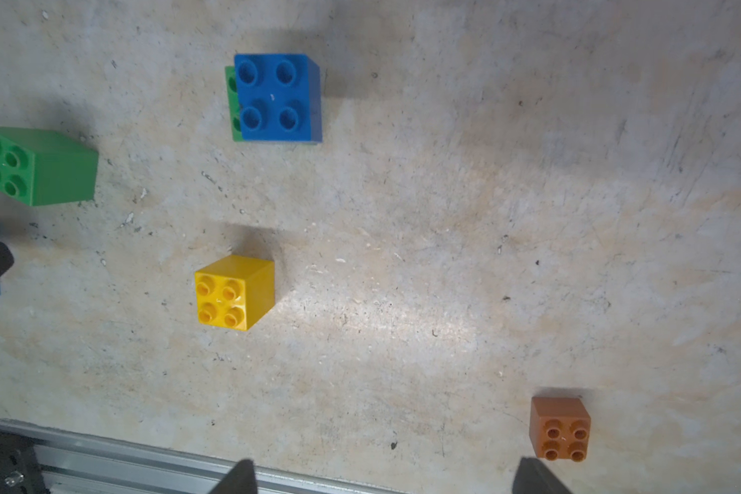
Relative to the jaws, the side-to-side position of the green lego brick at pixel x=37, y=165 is 206 mm left.
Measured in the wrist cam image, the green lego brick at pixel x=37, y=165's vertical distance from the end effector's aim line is 53 mm up.
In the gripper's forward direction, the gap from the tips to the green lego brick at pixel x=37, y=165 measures 136 mm.
